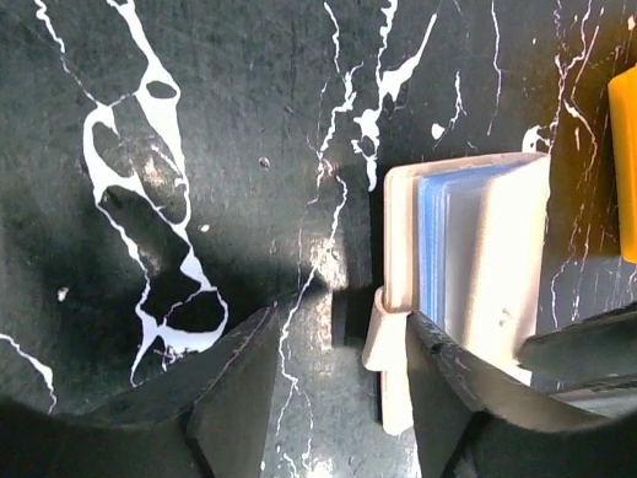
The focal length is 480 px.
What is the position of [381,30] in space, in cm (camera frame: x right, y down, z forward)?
(2.0, -6.7, 15.6)

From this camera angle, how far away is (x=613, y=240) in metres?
0.25

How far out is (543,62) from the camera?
0.651 feet

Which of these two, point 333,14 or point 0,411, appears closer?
point 0,411

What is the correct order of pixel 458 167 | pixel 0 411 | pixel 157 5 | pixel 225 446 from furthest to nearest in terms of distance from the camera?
pixel 458 167, pixel 157 5, pixel 225 446, pixel 0 411

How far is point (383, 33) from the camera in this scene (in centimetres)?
15.7

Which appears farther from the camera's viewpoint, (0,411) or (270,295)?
(270,295)

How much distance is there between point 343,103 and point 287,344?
0.08 metres

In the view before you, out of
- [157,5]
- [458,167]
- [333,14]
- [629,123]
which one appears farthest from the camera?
[629,123]

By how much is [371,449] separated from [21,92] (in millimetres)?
163

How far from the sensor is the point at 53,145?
11.6 centimetres

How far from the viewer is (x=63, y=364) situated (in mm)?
124

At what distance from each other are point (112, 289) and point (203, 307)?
25 millimetres

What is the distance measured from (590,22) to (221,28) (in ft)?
0.57

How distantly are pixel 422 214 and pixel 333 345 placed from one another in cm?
5.5

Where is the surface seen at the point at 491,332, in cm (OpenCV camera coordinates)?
(6.3, 3.4, 16.9)

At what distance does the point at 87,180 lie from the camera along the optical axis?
12.1 centimetres

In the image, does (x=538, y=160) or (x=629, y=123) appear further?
(x=629, y=123)

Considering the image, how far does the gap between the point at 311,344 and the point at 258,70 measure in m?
0.09

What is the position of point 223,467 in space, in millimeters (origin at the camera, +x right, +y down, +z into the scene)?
(-17, 41, 86)

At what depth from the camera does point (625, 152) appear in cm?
21.8

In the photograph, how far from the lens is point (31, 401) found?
122mm

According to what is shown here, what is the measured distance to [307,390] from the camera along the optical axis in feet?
0.54
